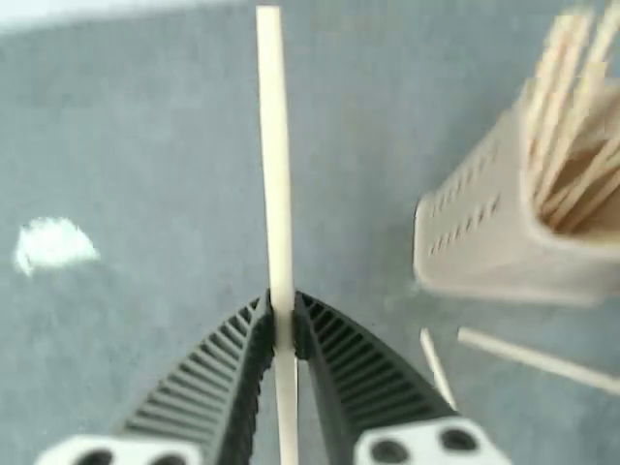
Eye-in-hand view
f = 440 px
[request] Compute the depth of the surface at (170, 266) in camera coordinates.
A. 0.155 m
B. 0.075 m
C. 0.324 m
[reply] C
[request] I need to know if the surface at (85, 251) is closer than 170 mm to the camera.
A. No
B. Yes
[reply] A
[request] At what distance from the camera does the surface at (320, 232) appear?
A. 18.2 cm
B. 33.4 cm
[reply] B
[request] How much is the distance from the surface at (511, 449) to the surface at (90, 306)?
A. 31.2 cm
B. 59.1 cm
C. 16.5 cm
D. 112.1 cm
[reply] A
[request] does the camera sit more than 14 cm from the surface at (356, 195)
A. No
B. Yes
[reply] B
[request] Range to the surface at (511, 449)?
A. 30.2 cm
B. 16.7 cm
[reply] A
